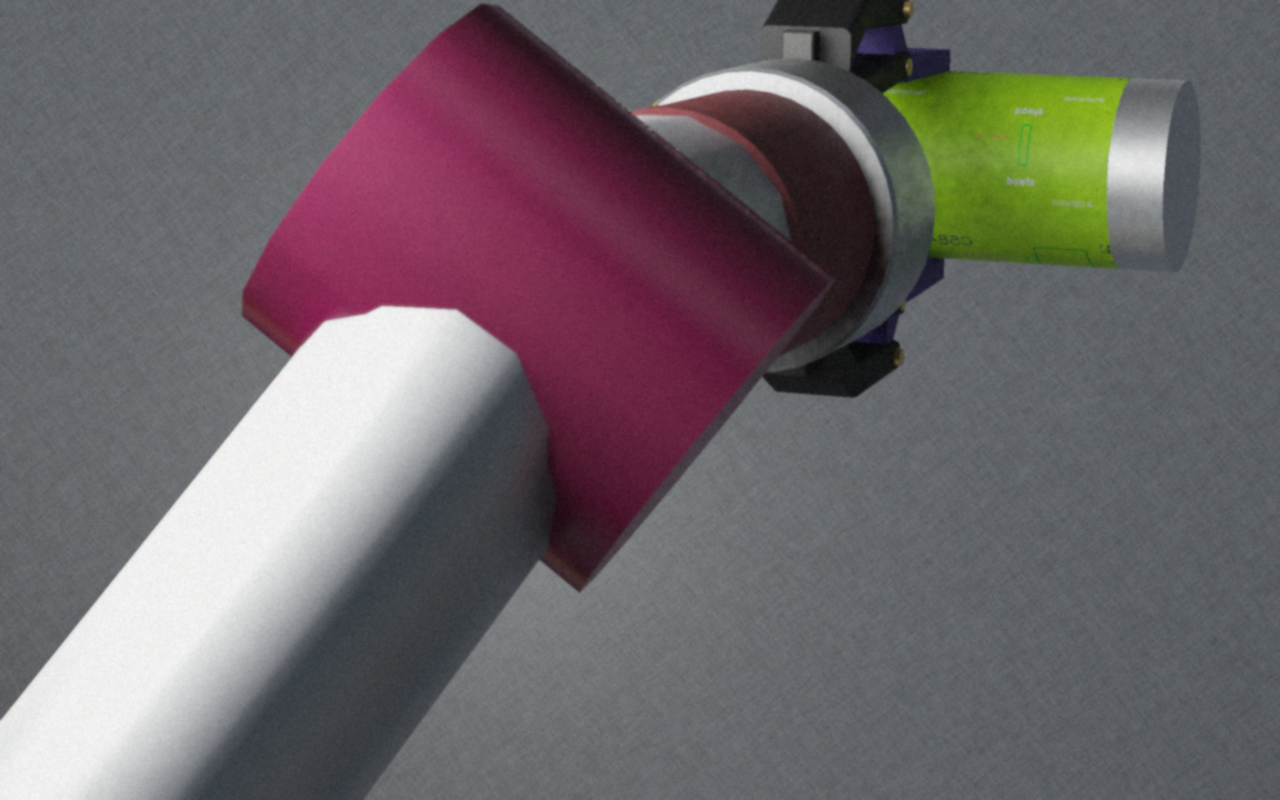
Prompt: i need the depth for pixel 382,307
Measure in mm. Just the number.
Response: 591

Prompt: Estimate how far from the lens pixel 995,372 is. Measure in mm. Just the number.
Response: 1820

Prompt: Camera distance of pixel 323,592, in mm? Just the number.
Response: 562

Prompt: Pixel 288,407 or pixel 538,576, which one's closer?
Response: pixel 288,407

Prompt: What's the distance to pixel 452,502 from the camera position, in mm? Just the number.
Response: 576

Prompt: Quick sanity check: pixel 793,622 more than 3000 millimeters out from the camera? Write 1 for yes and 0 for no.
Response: 0

